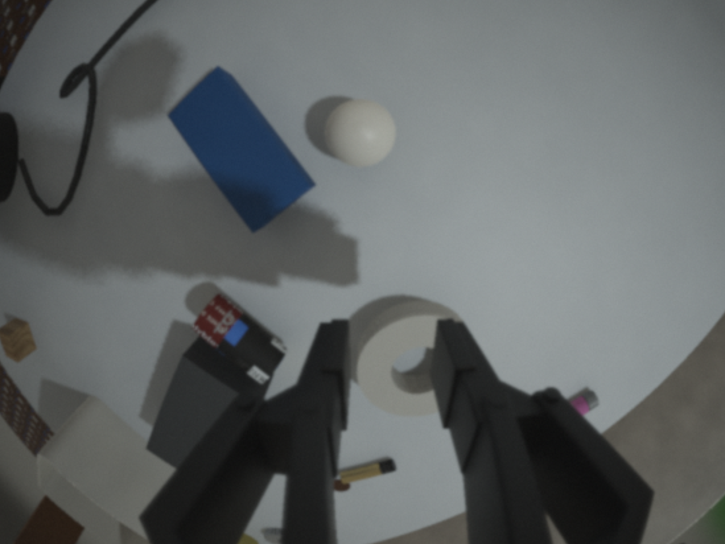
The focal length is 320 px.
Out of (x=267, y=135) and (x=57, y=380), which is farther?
(x=57, y=380)

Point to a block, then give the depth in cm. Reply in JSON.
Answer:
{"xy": [239, 149], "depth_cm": 12.7}

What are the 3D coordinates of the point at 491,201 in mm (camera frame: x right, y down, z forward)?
(68, -37, 154)

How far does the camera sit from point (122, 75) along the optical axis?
0.128 m

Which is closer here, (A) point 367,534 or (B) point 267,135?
(B) point 267,135

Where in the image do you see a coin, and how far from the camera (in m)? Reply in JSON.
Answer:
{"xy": [341, 486], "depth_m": 0.222}

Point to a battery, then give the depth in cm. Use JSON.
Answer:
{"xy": [239, 338], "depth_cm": 15.3}

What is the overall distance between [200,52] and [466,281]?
0.646 feet

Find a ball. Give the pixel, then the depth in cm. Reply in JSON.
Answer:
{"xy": [359, 132], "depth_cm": 11.6}

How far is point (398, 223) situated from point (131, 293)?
0.581ft

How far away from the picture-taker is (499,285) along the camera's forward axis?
0.551 ft

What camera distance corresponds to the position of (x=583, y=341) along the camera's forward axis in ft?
0.592

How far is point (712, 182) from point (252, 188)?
13.53 inches

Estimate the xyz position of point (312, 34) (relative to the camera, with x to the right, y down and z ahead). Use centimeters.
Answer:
(-2.6, -12.0, 12.8)

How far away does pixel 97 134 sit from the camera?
139 millimetres

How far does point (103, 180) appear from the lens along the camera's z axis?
5.84 inches

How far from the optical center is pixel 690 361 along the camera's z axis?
340 millimetres

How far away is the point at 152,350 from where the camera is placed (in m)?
0.185

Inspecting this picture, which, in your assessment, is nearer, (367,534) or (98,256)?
(98,256)

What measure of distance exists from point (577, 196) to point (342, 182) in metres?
0.134

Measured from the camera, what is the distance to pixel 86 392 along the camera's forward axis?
0.205 meters
